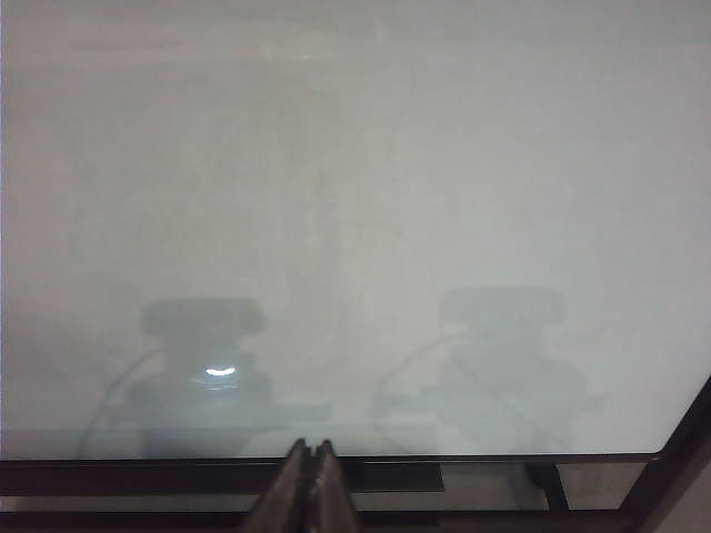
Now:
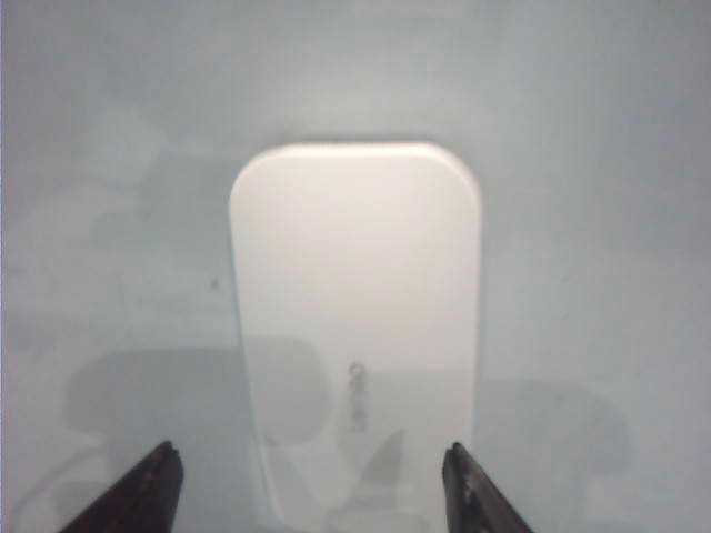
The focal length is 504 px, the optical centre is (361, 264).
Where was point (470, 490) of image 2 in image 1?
on the gripper
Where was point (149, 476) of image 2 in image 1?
on the gripper
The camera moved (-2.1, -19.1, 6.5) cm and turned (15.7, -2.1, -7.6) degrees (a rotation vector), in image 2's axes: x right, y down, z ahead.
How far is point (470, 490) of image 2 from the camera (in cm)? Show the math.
Match in image 1: it moves with the camera, so can't triangulate
Depth by eye ≈ 8.5 cm
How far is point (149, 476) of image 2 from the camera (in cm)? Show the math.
Match in image 1: it moves with the camera, so can't triangulate
Depth by eye ≈ 8.8 cm
